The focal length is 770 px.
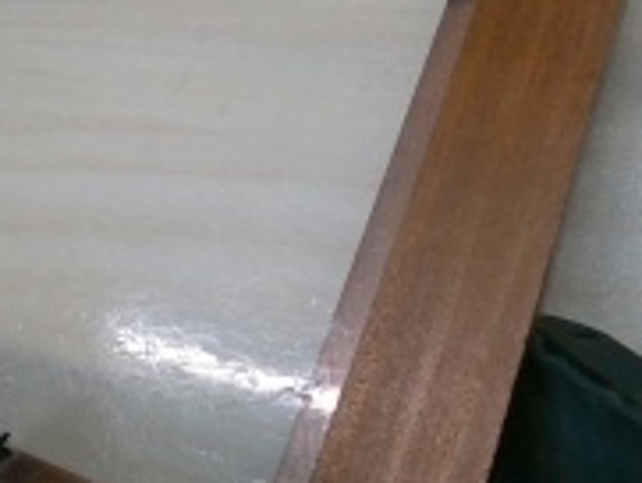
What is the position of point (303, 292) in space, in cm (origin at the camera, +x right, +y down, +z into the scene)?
(-0.4, 0.9, 14.1)

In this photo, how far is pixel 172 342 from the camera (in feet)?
0.47

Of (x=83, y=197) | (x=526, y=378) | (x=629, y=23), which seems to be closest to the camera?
(x=526, y=378)

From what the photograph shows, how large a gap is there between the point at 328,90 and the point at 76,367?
74 mm

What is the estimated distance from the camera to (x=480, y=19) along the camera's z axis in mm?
111

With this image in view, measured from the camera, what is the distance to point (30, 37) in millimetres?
185

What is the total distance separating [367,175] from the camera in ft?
0.48

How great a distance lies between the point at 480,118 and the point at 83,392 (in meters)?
0.09

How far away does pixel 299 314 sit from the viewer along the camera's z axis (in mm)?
140

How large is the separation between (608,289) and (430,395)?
0.05 metres

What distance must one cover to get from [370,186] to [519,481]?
6.7cm

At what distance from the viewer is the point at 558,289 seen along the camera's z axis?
0.424 ft

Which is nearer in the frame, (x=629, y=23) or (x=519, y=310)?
(x=519, y=310)

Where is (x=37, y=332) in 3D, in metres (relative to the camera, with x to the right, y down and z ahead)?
(-0.060, 0.019, 0.155)

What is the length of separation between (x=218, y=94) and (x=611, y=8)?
79 mm

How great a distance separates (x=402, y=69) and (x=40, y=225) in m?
0.08

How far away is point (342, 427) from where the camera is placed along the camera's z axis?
0.285 ft

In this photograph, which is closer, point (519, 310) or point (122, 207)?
point (519, 310)

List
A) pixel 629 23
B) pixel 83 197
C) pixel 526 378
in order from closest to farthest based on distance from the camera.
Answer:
1. pixel 526 378
2. pixel 629 23
3. pixel 83 197

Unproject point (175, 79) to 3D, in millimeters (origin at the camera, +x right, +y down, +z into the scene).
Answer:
(-32, -35, 166)

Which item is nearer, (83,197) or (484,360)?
(484,360)

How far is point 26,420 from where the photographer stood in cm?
14.9

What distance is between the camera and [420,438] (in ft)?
0.28
